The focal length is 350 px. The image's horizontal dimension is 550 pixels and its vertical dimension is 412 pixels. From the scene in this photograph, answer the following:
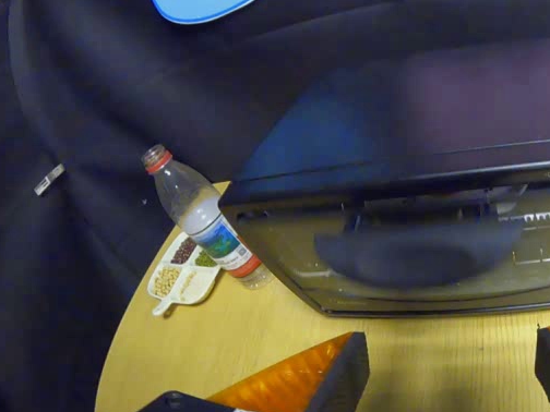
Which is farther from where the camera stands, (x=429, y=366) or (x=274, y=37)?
(x=274, y=37)

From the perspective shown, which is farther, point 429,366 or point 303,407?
point 429,366

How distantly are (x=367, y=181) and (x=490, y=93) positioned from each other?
12.0 centimetres

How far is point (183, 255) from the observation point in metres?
0.585

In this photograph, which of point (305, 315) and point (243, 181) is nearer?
point (243, 181)

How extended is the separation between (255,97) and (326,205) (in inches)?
23.18

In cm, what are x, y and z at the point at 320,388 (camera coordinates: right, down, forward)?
(0.7, 7.3, 11.0)

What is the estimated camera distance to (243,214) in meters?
0.237

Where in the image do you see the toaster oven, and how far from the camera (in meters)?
(487, 208), 0.154 meters

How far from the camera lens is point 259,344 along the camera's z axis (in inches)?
14.69

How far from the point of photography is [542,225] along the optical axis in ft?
0.482

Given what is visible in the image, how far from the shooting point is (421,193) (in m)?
0.163

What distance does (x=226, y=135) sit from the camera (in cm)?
82.0

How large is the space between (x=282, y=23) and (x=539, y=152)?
0.597 meters

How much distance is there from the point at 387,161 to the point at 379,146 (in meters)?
0.021

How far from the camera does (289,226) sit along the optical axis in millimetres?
223

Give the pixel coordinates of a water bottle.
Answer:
(201,219)

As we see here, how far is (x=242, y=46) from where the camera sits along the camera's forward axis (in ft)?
2.125

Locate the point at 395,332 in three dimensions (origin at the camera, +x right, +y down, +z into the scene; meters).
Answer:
(0.100, 0.137, 0.295)
